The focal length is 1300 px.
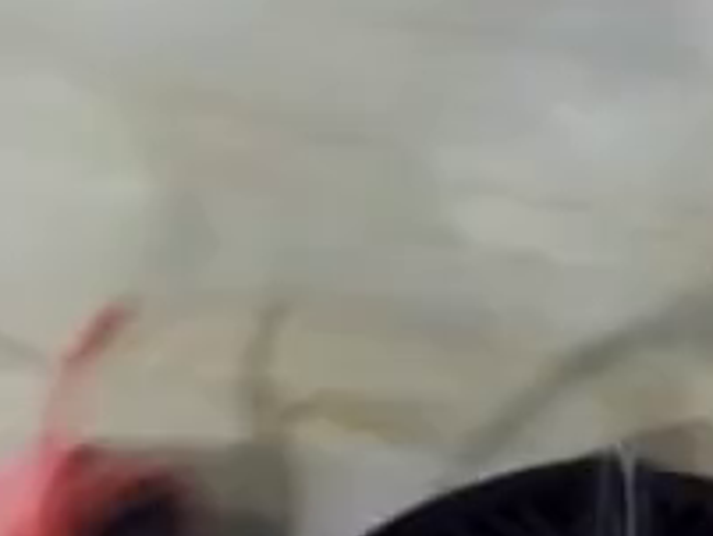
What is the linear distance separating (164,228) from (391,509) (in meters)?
0.082

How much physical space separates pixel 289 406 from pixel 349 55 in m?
0.080

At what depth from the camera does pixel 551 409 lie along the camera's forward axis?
279mm

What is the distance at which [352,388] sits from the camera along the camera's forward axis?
29.1cm

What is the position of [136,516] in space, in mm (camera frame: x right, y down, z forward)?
(-43, 50, 266)

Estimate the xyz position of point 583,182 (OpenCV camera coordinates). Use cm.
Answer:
(5.0, -1.9, 28.3)

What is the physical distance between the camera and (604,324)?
0.278m

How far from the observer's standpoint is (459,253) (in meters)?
0.288

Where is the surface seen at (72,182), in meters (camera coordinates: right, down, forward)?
(-0.062, -0.019, 0.315)

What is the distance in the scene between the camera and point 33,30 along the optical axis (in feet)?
1.055

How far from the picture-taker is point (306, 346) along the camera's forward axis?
295 mm

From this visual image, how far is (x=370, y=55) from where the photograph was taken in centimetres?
29.9

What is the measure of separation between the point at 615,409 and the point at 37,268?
135 millimetres

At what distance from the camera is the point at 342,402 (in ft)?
0.956

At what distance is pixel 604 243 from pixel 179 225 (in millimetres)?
96

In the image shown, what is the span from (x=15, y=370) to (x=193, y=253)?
0.049 m

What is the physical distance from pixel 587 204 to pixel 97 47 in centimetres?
11.8

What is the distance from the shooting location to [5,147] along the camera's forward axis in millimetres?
320
